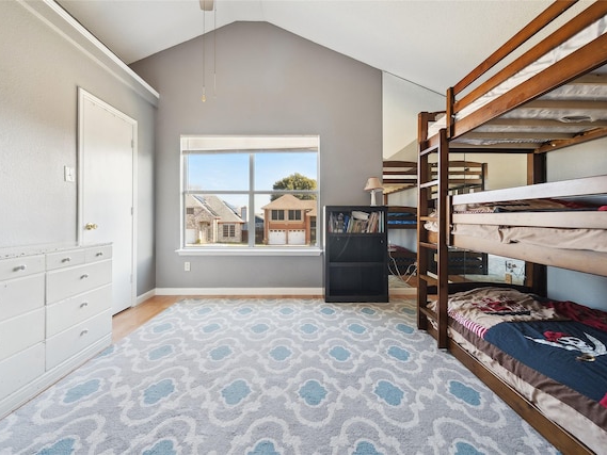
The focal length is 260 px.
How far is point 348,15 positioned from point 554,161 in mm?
2340

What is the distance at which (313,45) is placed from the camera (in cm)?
324

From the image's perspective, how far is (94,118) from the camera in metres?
2.34

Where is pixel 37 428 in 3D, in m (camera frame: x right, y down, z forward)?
(-1.21, 0.92, 1.18)

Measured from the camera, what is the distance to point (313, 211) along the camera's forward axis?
3.39 metres

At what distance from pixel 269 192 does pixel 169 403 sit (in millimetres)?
2455

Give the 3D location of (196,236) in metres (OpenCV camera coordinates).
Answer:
(-1.41, 0.11, 3.42)

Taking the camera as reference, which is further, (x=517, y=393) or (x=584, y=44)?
(x=517, y=393)

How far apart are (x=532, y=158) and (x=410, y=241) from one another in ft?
6.34

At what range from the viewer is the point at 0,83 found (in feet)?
5.22

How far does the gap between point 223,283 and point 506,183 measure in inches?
133

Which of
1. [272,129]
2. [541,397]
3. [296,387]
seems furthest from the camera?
[272,129]

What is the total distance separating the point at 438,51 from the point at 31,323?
3.76 meters

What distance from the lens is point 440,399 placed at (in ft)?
4.55

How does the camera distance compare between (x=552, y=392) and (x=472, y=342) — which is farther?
(x=472, y=342)

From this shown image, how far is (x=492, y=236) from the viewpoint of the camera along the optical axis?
148 centimetres

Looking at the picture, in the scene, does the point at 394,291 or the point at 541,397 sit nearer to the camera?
the point at 541,397

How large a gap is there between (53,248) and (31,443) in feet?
3.36

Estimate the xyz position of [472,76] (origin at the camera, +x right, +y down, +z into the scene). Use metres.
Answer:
(1.07, -0.96, 1.66)

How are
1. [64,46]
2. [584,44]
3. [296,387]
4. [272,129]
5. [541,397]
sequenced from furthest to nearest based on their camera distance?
[272,129], [64,46], [296,387], [541,397], [584,44]

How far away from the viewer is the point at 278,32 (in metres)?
3.24

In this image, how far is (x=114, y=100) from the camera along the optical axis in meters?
2.59

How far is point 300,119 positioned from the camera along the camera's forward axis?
3.28m
